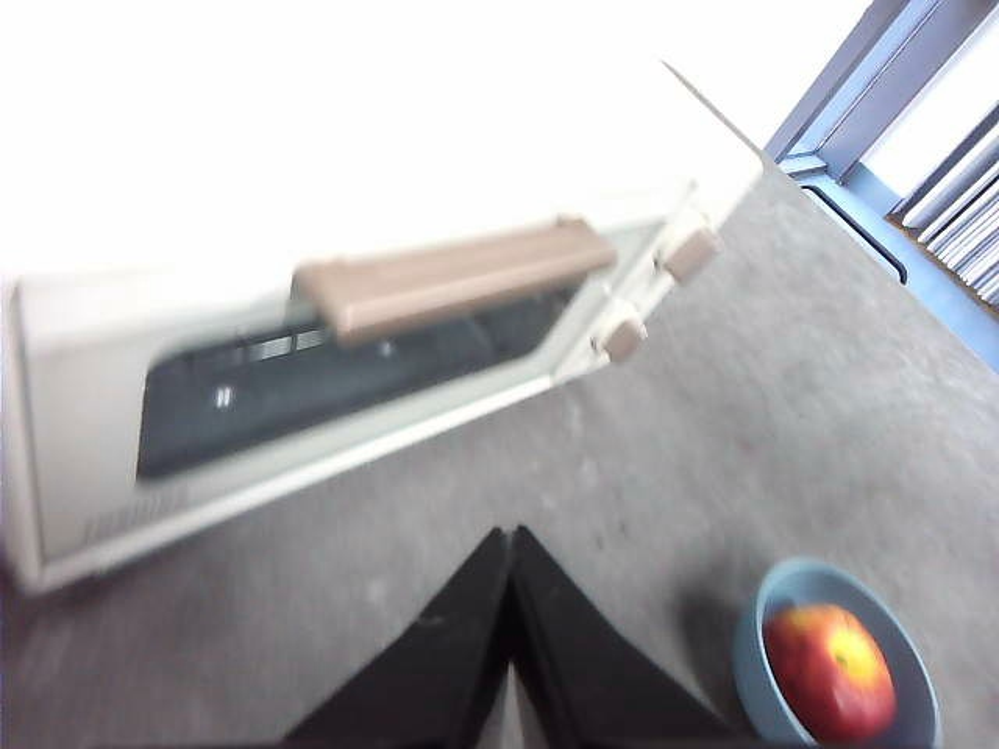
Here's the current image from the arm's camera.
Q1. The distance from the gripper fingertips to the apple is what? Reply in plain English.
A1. Close to 33.4 cm.

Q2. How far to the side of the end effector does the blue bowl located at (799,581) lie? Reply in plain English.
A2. 17.5 cm right to line up with the blue bowl.

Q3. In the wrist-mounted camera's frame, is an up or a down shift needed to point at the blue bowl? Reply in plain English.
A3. Go down to aim at the blue bowl.

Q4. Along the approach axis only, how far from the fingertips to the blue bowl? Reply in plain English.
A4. Around 25.9 cm to go.

